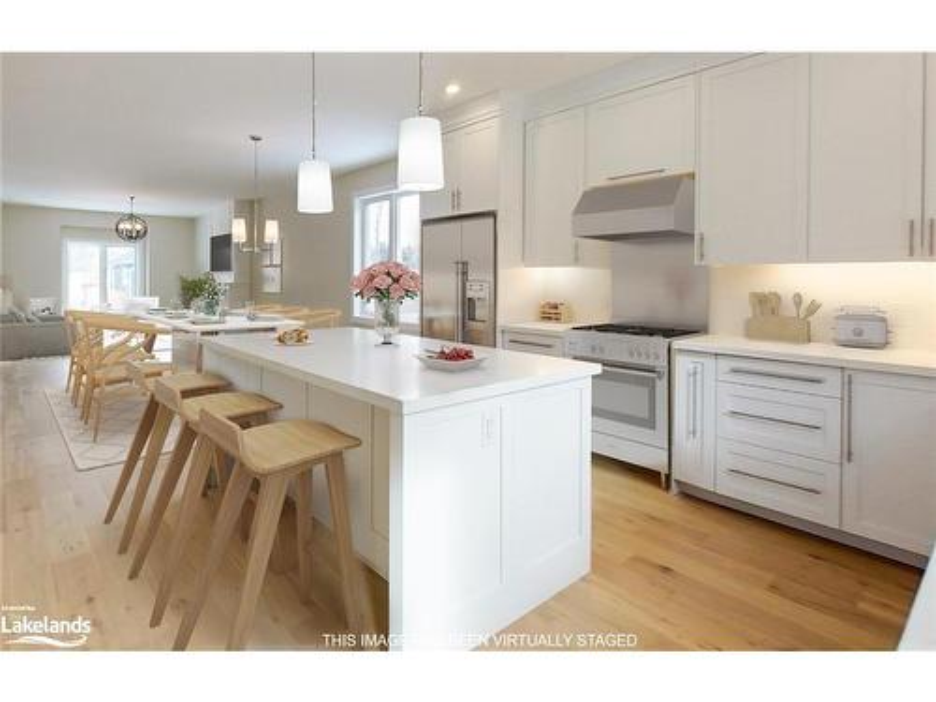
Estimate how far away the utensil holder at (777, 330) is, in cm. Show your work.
Edge pixels: (744, 325), (810, 331)
Physical span ≈ 36.3 cm
Span in the image = √((810 − 744)² + (331 − 325)²) = 66 px
Focal length ≈ 570 px
Depth = focal length × physical span / span in the image = 570 × 36.3 / 66 = 313.5 cm
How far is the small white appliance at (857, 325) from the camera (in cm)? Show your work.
Edge pixels: (832, 328), (889, 328)
Physical span ≈ 27.8 cm
Span in the image = 889 − 832 = 57 px
Depth = focal length × physical span / span in the image = 570 × 27.8 / 57 = 278.0 cm
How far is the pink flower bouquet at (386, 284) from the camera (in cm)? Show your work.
Edge pixels: (352, 280), (421, 282)
Physical span ≈ 32.0 cm
Span in the image = √((421 − 352)² + (282 − 280)²) = 69 px
Depth = focal length × physical span / span in the image = 570 × 32.0 / 69 = 264.3 cm
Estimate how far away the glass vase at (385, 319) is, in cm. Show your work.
Edge pixels: (387, 299), (384, 345)
Physical span ≈ 21.8 cm
Span in the image = √((387 − 384)² + (345 − 299)²) = 46 px
Depth = focal length × physical span / span in the image = 570 × 21.8 / 46 = 270.1 cm
